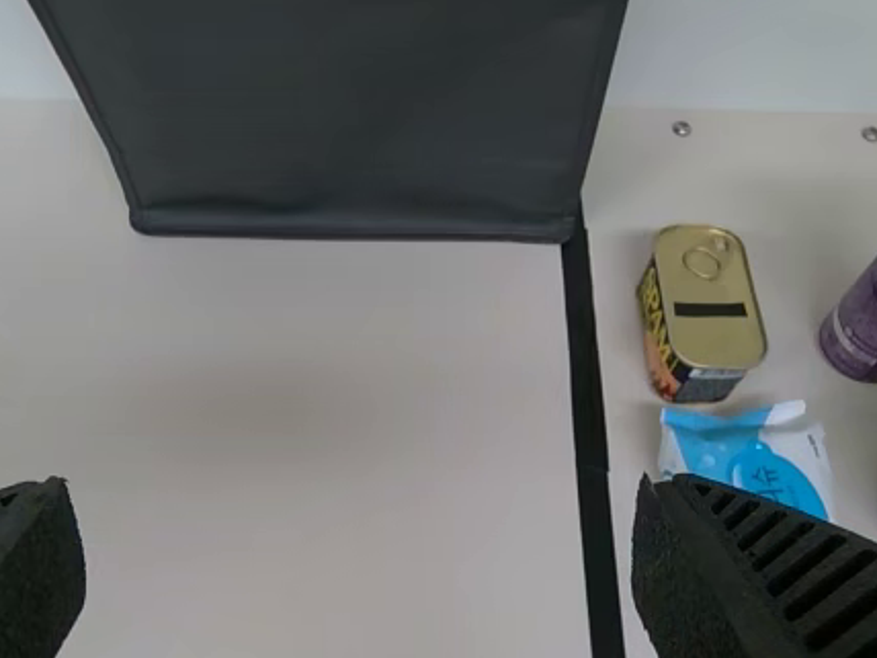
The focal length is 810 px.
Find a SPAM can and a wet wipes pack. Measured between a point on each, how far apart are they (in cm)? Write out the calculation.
SPAM can: pixel (703, 326), depth ≈ 46.1 cm
Wet wipes pack: pixel (767, 454), depth ≈ 42.2 cm
Offset across the image ≈ 7.5 cm
Depth offset = 46.1 - 42.2 = 3.9 cm
Straight-line distance = √(offset across the image² + depth offset²) = √(7.5² + 3.9²) = 8.5 cm
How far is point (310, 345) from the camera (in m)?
0.505
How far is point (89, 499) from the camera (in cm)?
46.0
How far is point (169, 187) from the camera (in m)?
0.510
